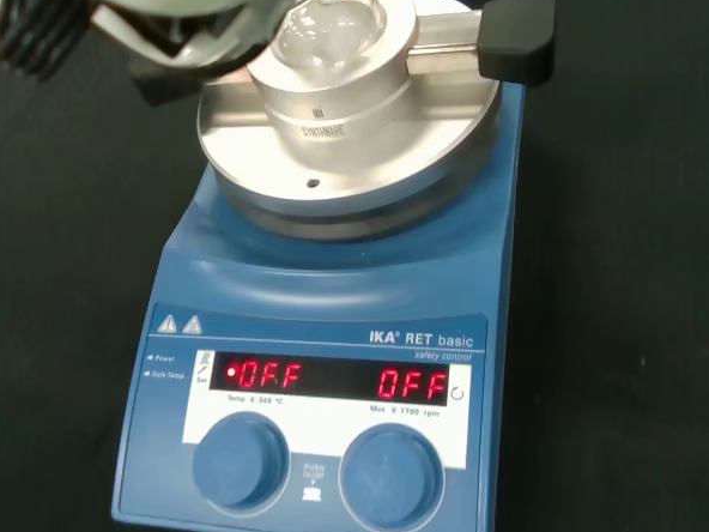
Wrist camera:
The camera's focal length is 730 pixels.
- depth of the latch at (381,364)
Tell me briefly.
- I don't see any latch in this image.
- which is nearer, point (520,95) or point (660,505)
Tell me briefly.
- Out of point (520,95) and point (660,505), closest to the camera is point (660,505).
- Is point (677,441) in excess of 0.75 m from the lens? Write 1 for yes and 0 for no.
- 0
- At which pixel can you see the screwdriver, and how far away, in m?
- I don't see the screwdriver anywhere in the frame.
